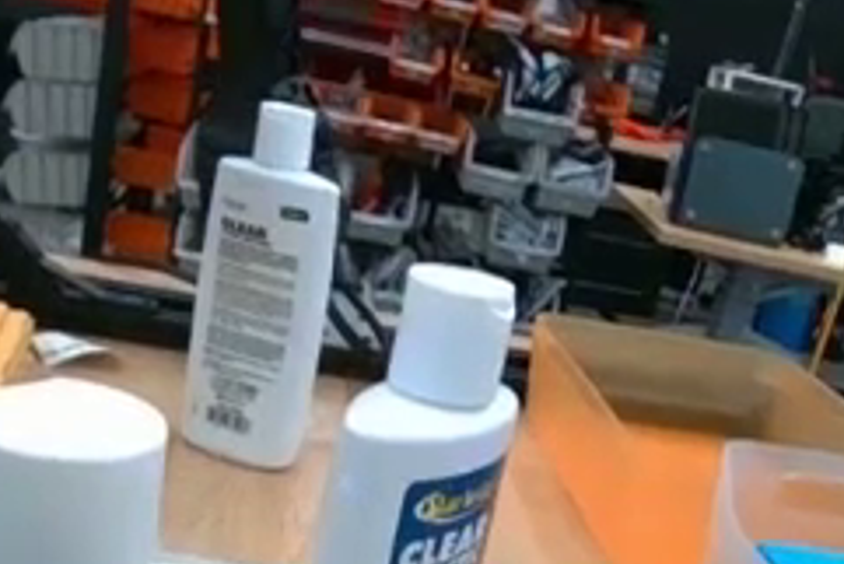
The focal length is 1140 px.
Guess the length of the white bottle located at [271, 236]. Roughly is fine.
Answer:
177 mm.
Width of the white bottle located at [271, 236] please. Roughly is fine.
Answer:
65 mm.
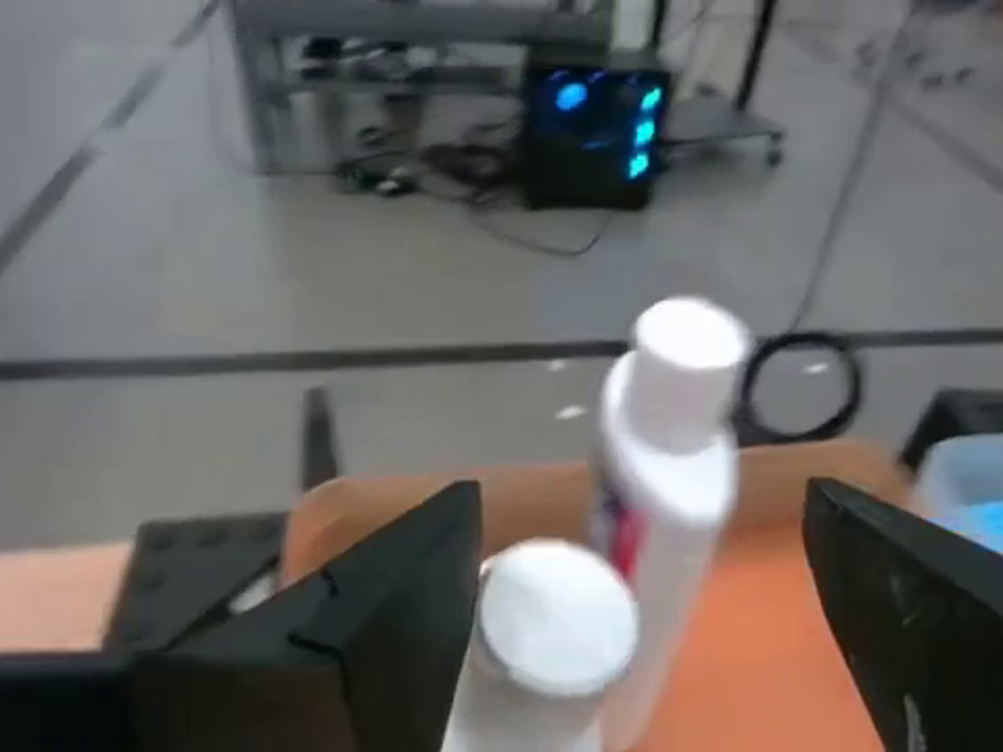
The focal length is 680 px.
Guess the length of the white cap located at [692, 341]. Roughly is fine.
Answer:
40 mm.
Width of the white cap located at [692, 341] please. Roughly is fine.
Answer:
26 mm.
